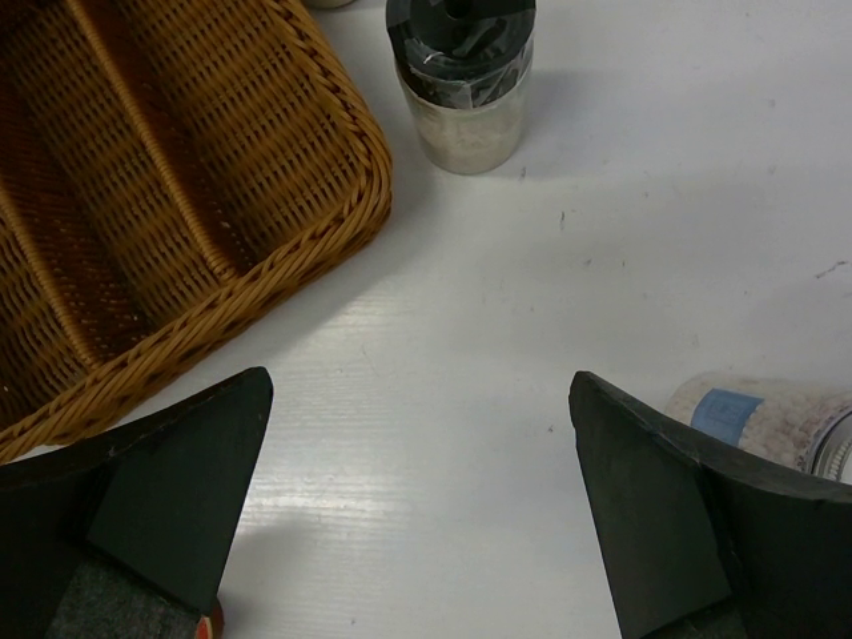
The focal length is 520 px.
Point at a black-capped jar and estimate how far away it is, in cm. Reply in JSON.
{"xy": [466, 80], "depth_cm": 21.0}
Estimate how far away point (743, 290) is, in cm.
29.4
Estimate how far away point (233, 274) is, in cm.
26.3
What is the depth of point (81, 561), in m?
0.073
